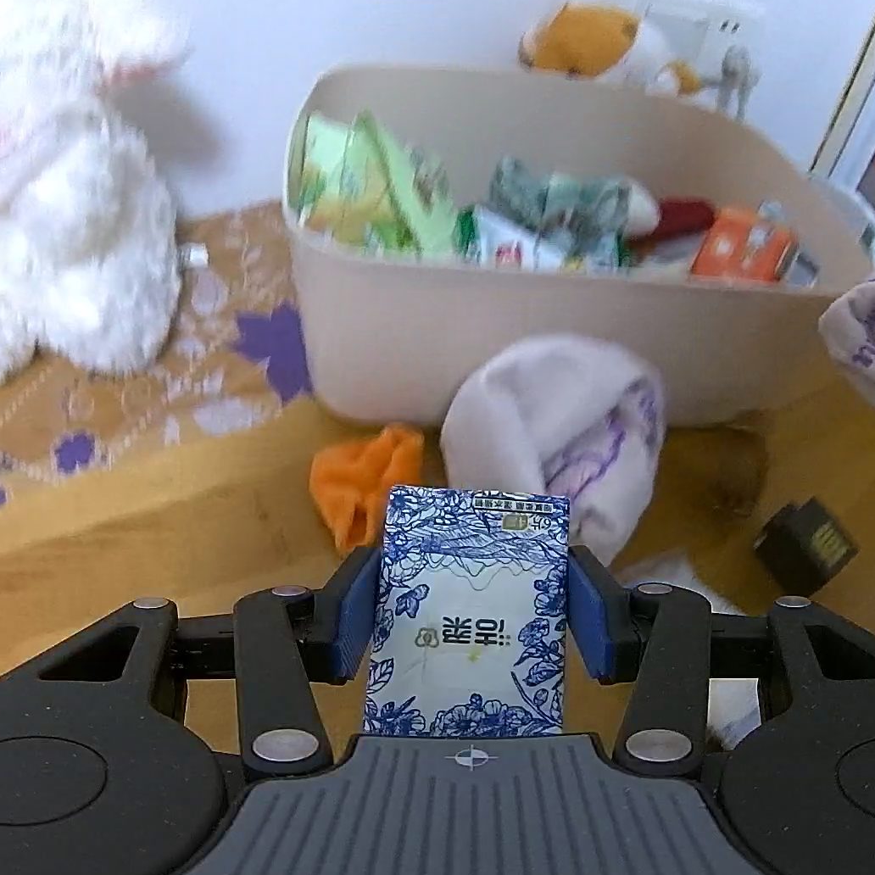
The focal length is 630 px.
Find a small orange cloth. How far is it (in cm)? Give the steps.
Location: (354, 476)
Edge pixels: (317, 508), (420, 467)
Span in the image = √((420 − 317)² + (508 − 467)²) = 111 px
True span ≈ 5.0 cm
Depth = focal length × true span ÷ span in the image = 630 × 5.0 ÷ 111 = 28.4 cm
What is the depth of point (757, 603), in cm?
29.9
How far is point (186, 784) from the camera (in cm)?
5.2
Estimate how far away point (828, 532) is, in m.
0.29
